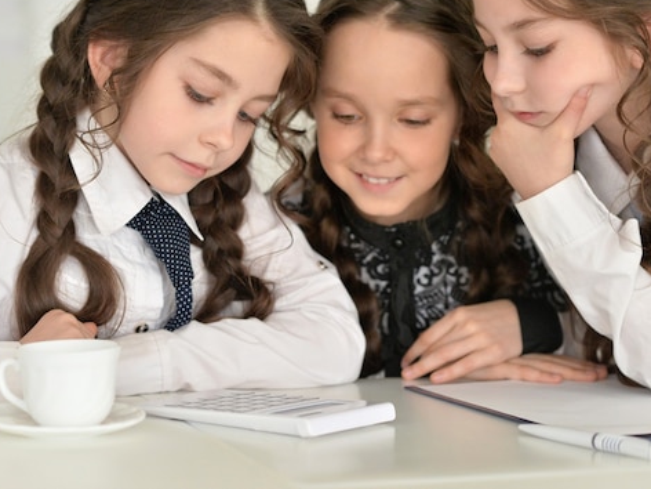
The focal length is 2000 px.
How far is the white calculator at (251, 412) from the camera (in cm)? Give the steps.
Endpoints: (143, 397), (393, 420)
Physical size ~ 21.8 cm
Size in the image = sqrt((393 - 143)**2 + (420 - 397)**2) = 251 px
Depth = focal length * physical size / size in the image = 2000 * 21.8 / 251 = 173.7 cm
